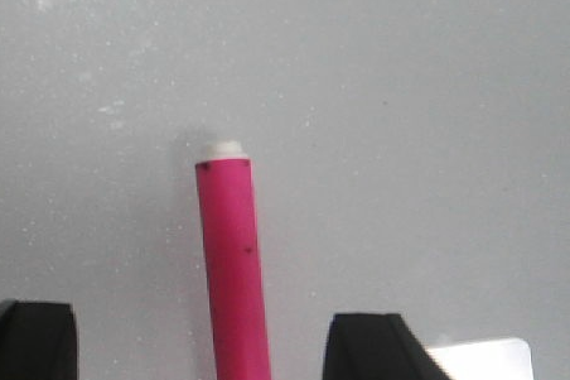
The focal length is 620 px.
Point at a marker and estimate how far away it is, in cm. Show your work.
Position in the image: (225, 171)
Endpoints: (213, 344), (267, 339)
Size in the image = sqrt((267 - 213)^2 + (344 - 339)^2) = 54 px
True size: about 1.5 cm
Depth = focal length * true size / size in the image = 620 * 1.5 / 54 = 17.2 cm
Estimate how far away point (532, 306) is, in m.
0.18
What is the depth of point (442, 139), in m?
0.18
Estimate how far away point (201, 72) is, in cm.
18.0
